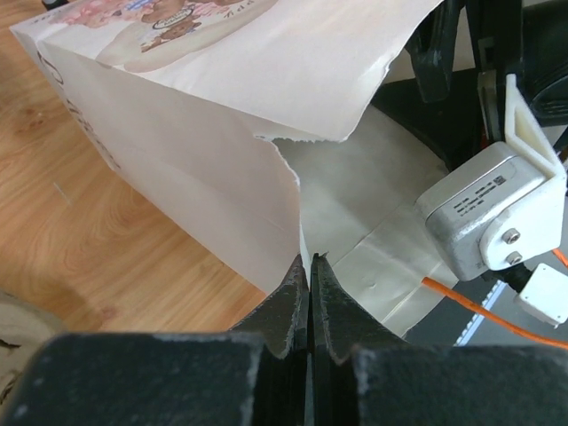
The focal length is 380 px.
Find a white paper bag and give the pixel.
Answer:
(198, 168)

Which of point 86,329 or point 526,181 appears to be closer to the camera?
point 526,181

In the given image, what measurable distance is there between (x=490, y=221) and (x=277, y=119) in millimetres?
77

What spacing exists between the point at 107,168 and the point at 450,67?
28.9 centimetres

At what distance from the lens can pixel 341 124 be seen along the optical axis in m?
0.094

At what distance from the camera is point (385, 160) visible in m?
0.248

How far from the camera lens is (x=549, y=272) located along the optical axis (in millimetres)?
141

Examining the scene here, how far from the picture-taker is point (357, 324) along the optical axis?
0.081 meters

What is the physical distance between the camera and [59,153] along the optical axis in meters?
0.331

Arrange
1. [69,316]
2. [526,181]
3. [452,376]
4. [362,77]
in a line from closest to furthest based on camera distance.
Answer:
1. [452,376]
2. [362,77]
3. [526,181]
4. [69,316]

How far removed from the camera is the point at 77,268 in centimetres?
32.0

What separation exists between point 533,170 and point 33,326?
275 mm

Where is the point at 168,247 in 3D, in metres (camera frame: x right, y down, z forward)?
(-0.099, 0.030, 0.340)

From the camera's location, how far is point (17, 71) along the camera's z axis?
33.4cm

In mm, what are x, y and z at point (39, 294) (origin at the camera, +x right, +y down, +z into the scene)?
(-189, 63, 310)

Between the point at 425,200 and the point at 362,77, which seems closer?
the point at 362,77

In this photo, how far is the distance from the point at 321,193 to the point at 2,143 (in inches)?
10.38

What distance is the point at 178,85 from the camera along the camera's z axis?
0.424 ft
